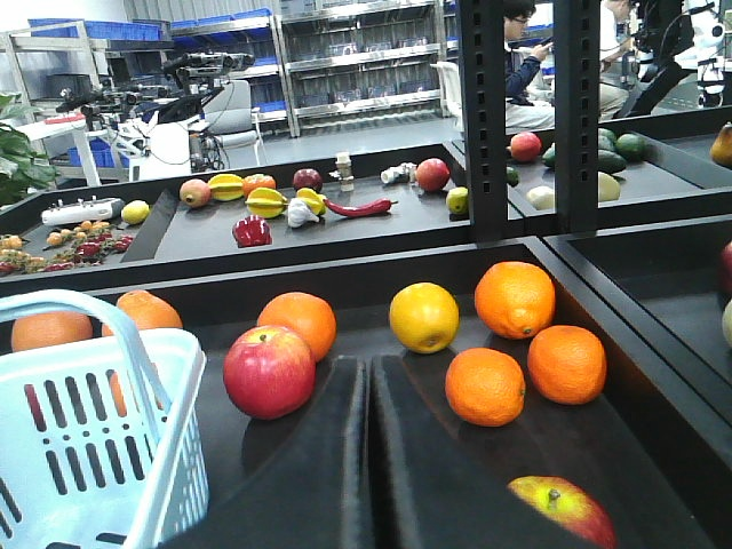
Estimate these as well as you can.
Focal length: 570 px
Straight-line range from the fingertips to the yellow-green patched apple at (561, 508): thirty-one centimetres.
